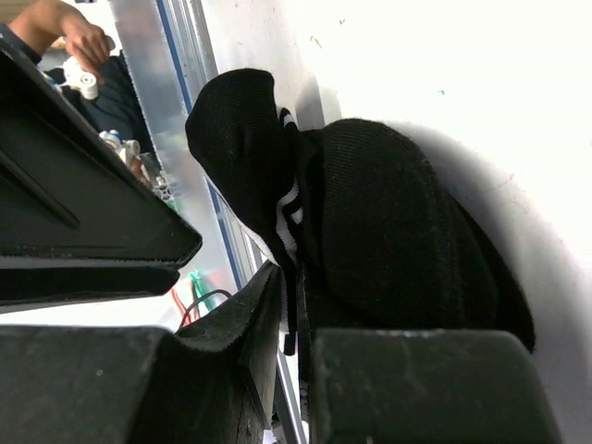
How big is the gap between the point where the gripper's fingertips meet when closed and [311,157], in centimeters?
5.4

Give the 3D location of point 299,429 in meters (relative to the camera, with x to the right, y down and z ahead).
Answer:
(-0.004, 0.200, 0.344)

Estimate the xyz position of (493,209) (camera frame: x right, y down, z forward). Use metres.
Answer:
(0.037, -0.002, 0.070)

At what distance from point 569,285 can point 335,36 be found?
0.078 metres

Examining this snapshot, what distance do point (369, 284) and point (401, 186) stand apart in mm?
27

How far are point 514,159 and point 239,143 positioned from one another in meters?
0.073

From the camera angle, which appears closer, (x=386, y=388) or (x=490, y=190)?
(x=386, y=388)

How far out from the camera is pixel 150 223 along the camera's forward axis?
0.383 feet

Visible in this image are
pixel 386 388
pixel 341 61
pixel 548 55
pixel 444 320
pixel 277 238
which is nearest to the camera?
pixel 386 388

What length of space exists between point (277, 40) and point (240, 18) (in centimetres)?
3.5

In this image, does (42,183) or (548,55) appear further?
(42,183)

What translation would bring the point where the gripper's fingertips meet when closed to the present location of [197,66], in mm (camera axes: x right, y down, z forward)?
(-60, -114, 74)

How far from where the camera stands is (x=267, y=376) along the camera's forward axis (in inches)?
4.50

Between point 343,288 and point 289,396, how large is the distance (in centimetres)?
26.1

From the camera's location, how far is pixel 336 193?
9.7 cm

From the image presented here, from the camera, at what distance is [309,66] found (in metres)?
0.112

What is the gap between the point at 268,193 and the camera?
4.68 inches

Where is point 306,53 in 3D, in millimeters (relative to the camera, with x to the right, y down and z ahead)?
(1, -51, 111)

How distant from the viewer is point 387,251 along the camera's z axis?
0.279 feet

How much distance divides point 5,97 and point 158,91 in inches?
11.69

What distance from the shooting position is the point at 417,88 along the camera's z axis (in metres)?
0.077

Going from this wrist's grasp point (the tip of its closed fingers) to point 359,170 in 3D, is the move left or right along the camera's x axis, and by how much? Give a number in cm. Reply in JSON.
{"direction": "right", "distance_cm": 1.9}

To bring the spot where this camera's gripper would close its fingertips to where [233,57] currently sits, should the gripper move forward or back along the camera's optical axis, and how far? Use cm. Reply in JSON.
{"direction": "forward", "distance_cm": 2.0}

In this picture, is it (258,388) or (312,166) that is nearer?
(258,388)

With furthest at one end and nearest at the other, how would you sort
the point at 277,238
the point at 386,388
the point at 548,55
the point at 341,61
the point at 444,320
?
the point at 277,238 > the point at 341,61 > the point at 444,320 > the point at 548,55 > the point at 386,388

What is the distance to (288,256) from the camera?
133 millimetres

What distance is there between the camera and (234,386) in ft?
0.218
